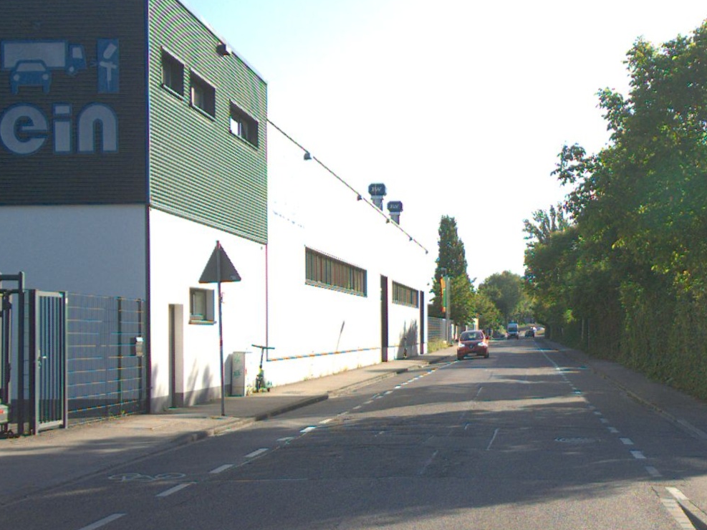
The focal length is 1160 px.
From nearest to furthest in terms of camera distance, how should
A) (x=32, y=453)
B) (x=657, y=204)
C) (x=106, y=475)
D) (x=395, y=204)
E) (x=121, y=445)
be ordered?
1. (x=106, y=475)
2. (x=32, y=453)
3. (x=121, y=445)
4. (x=657, y=204)
5. (x=395, y=204)

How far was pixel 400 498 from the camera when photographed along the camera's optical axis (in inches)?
435

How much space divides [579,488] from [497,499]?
4.21 ft

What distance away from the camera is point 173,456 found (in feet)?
52.4

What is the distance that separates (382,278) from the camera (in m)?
61.5

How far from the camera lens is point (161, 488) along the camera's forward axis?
1260cm

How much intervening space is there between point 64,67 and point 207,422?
721 centimetres

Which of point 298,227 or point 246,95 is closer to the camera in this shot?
point 246,95

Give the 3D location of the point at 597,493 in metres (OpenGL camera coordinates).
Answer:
(2.44, -2.18, -11.35)

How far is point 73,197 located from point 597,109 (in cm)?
1165

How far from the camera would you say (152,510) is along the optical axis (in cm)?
1092

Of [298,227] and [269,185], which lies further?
[298,227]

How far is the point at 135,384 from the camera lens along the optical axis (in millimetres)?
22883

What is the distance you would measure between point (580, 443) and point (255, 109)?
17.2 meters

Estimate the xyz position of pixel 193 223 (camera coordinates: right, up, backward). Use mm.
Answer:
(-3453, 836, -25708)

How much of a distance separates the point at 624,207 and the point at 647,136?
62.1 inches

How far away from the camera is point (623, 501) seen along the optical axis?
1071 cm

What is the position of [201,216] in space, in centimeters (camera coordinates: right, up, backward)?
(-331, 100, -2606)

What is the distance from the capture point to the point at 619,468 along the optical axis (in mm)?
13593

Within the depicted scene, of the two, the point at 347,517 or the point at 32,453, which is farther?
the point at 32,453

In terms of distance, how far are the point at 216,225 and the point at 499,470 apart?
50.0 feet

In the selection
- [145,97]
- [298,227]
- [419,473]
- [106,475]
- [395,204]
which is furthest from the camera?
[395,204]

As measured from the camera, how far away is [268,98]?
33.1 metres
